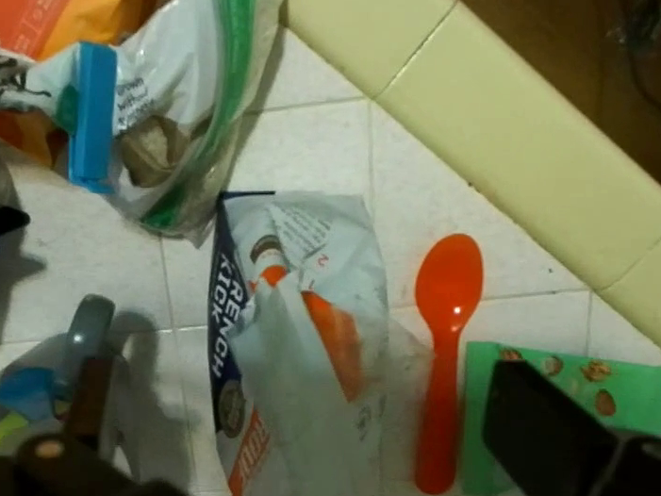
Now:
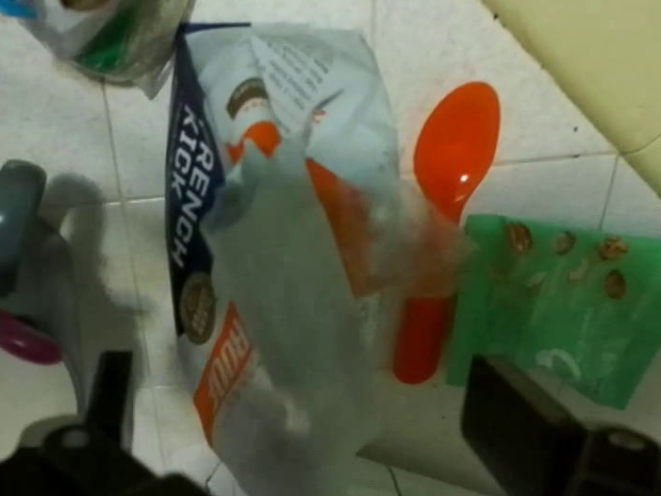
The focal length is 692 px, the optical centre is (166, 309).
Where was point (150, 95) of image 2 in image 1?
[196, 245]
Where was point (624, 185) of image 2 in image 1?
[601, 317]
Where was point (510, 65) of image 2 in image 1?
[487, 220]
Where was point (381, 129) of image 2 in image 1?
[372, 271]
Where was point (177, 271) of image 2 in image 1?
[216, 380]
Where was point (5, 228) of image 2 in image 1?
[83, 346]
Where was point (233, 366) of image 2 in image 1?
[257, 450]
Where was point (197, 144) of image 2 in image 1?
[231, 282]
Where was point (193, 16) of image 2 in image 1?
[230, 187]
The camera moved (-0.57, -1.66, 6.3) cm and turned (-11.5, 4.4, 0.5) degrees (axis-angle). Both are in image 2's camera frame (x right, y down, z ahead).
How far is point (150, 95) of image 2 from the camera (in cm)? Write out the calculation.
In image 1: (196, 245)
Lens distortion: small
Corrected for the turn = (196, 245) rotated by (11.5, -4.4, -0.5) degrees = (142, 100)
Disparity in x = 142 - 150 = -8 px, too small to triangulate
Depth by eye ≈ 28.9 cm
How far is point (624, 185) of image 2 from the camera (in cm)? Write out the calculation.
In image 1: (601, 317)
Lens distortion: small
Corrected for the turn = (601, 317) rotated by (11.5, -4.4, -0.5) degrees = (537, 176)
Disparity in x = 537 - 624 = -87 px
Pixels from centre = 537 - 166 = 371 px
Depth = (focal length · move right - pixels from centre · move ahead) / disparity = (692 · (-0.57) - 371 · 6.3) / (-87) = (-394.44 - 2337.3) / (-87) = -2731.74 / (-87) = 31.4 cm
